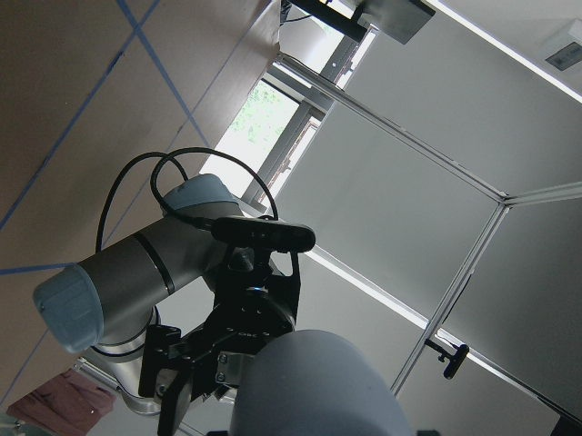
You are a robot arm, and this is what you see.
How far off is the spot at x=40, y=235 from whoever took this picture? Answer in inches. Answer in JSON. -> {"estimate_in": 26.4}
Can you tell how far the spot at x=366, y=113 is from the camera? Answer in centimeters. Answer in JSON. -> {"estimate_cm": 140.2}
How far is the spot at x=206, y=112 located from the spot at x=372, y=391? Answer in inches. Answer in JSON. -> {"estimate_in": 38.4}
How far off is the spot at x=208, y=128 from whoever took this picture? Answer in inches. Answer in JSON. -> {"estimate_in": 45.5}
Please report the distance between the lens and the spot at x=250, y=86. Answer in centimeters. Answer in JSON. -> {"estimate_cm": 131.4}
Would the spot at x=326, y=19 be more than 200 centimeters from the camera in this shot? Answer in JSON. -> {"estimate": false}
